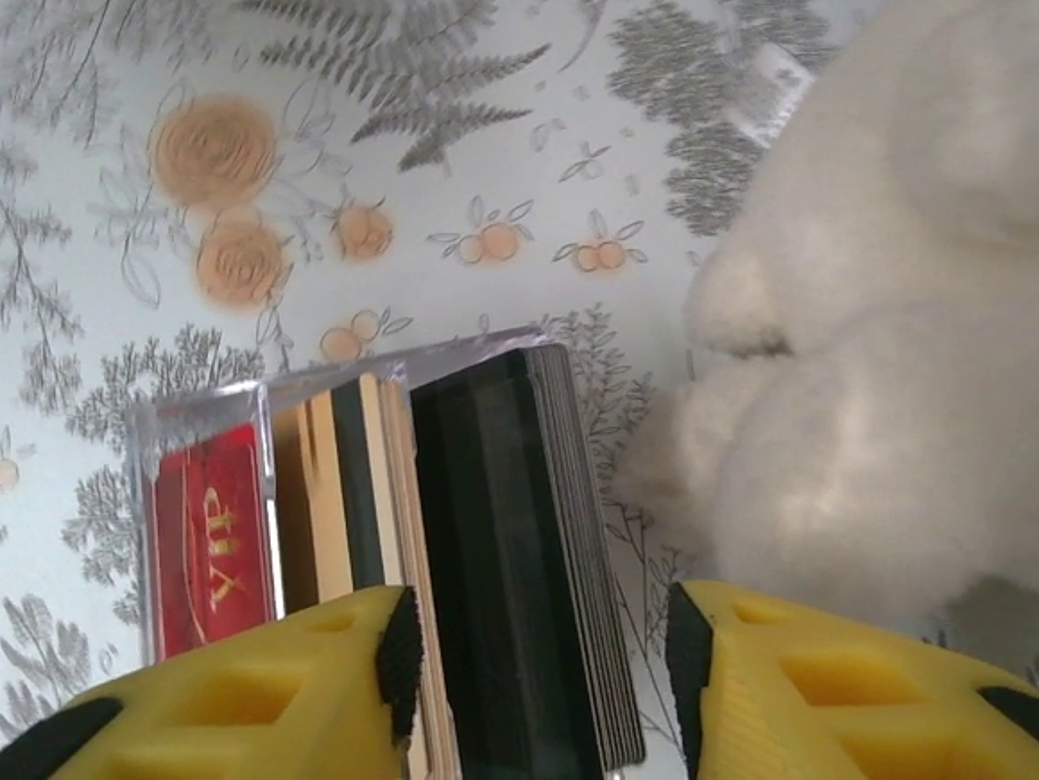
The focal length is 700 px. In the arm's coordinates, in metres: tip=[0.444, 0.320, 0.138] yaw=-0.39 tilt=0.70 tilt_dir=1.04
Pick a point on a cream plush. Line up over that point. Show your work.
Cream plush: at (896, 474)
Where the gripper would land: (513, 586)
Error right in the image ≈ 0.055 m
Error up in the image ≈ 0.018 m
Image right, in the arm's axes = (cos(yaw), sin(yaw)) = (cos(-0.39), sin(-0.39)) = (0.925, -0.380)
Image up, in the arm's axes = (-sin(yaw), cos(yaw)) = (0.380, 0.925)
Move = error right × image right + error up × image up = 0.055 × (0.925, -0.380) + 0.018 × (0.380, 0.925) = (0.058, -0.004) m
Target = tip + move = (0.444, 0.320) + (0.058, -0.004) = (0.502, 0.316) m
Distance to move = √(0.058² + (-0.004)²) = 0.058 m
Lined up before moving (within 0.02 m)? 0.058 ≥ 0.02, so no
